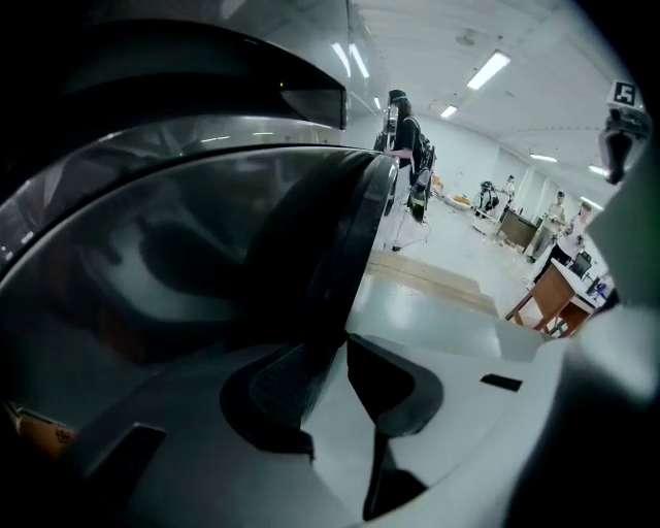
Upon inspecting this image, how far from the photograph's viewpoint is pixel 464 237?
2.264 m

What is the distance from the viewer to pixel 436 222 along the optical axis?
8.555 feet

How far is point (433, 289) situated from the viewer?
108.8 cm

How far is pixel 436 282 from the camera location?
1.193 metres

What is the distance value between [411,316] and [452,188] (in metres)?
5.095

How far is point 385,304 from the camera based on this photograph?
823 millimetres

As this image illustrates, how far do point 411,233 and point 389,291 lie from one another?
1.622 m

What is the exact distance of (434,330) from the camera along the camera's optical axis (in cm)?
66.4

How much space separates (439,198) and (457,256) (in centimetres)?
322.4

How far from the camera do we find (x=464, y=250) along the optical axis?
194.8cm

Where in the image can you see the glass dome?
[176, 269]

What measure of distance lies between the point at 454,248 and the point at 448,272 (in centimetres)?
91.7

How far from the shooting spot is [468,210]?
134.33 inches

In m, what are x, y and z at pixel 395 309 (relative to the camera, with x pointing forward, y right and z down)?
(0.792, 0.366, 0.267)

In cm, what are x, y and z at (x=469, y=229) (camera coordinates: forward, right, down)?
(258.4, 298.0, -67.6)
